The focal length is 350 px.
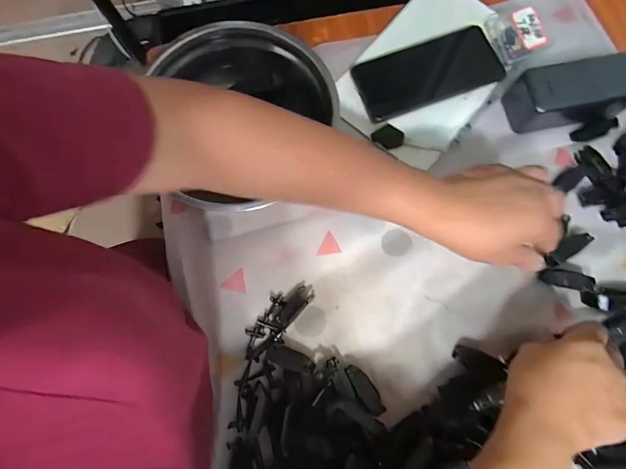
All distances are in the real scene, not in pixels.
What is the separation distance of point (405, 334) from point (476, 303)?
3.14 inches

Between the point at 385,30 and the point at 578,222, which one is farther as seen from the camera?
the point at 385,30

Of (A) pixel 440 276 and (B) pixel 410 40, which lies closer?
(A) pixel 440 276

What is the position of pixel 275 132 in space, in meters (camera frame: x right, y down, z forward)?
(-0.026, -0.071, 0.245)

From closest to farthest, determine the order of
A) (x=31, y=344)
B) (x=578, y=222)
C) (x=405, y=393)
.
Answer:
(x=31, y=344) → (x=405, y=393) → (x=578, y=222)

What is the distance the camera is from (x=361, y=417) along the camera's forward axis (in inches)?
13.03

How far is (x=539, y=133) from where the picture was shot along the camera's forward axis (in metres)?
0.404

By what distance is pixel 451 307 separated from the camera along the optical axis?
0.366m

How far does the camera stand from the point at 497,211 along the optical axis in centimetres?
25.4

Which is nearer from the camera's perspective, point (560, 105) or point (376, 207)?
point (376, 207)

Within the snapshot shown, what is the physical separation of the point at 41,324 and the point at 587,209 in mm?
483

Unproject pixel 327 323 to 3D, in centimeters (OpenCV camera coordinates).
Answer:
(1.5, 9.1, 36.2)

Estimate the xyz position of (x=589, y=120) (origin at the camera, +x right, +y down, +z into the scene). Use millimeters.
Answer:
(310, -128, 398)

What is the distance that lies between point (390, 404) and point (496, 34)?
1.430 ft

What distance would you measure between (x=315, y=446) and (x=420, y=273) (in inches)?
7.66

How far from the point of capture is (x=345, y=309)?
36.5 cm

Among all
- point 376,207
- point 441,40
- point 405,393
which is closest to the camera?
point 376,207

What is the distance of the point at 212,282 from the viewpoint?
0.351 m

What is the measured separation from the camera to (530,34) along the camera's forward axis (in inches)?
15.67

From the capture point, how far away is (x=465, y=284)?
370 mm

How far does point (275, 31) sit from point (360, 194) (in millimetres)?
236

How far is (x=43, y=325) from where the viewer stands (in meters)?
0.159

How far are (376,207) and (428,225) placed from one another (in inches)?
1.64
